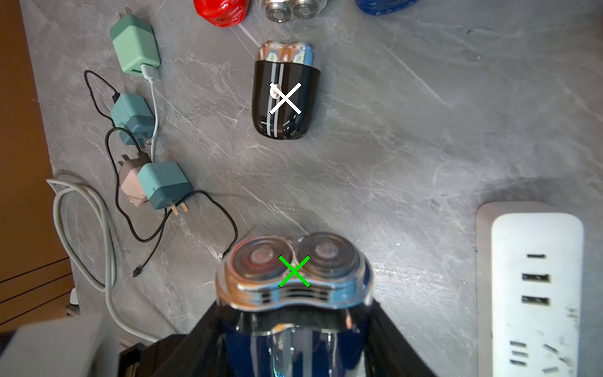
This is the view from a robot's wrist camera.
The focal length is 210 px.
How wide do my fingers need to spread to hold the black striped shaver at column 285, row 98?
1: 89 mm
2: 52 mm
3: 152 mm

2

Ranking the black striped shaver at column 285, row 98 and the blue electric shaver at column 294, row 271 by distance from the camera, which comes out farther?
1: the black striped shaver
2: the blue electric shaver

1

